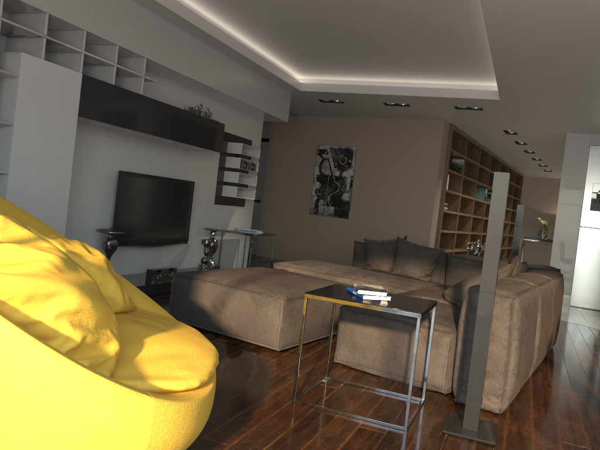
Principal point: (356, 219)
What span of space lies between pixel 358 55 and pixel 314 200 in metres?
3.39

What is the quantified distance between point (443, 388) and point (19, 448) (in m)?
2.15

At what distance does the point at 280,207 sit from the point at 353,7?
5077 mm

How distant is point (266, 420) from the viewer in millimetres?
2362

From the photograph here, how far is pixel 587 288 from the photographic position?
7.40 m

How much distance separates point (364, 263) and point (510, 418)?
290 centimetres

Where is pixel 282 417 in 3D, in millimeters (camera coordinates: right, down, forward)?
(-350, 925, 2414)

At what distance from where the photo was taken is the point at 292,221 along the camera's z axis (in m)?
8.84

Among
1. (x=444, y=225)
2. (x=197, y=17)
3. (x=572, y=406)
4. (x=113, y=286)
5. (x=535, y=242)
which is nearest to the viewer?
(x=113, y=286)

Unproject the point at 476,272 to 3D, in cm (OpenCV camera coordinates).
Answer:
(115, 51, 493)

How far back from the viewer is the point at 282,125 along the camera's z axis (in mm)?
9015

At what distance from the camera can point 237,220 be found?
22.6 feet

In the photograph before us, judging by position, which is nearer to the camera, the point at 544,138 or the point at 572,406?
the point at 572,406

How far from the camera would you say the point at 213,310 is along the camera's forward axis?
3.62 m

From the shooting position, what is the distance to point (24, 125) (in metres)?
3.47

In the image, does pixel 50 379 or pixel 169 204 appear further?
pixel 169 204

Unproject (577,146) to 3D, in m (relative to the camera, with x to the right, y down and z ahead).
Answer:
(3.21, -1.07, 7.48)

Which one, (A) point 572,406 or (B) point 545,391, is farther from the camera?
(B) point 545,391

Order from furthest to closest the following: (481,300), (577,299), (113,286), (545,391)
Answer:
1. (577,299)
2. (545,391)
3. (481,300)
4. (113,286)

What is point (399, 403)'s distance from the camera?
2777 millimetres

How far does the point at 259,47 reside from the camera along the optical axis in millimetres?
5780

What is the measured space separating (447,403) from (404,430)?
52 centimetres

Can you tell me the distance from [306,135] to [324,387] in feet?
20.9
